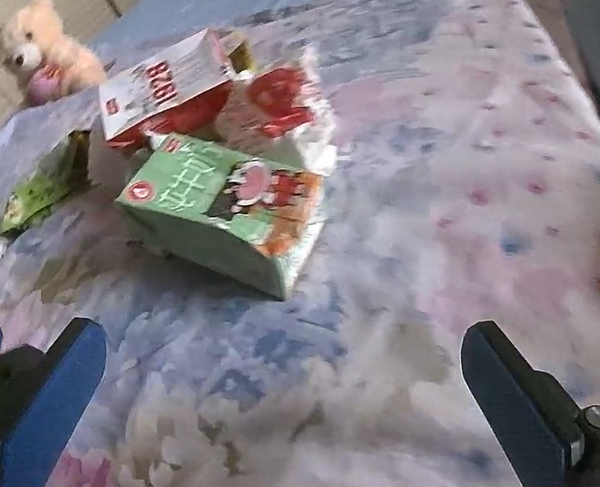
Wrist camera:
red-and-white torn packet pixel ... <278, 107>
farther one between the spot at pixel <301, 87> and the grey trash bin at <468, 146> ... Not in frame.
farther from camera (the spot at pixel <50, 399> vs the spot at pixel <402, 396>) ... The spot at pixel <402, 396>.
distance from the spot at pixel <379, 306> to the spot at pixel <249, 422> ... 2.6 inches.
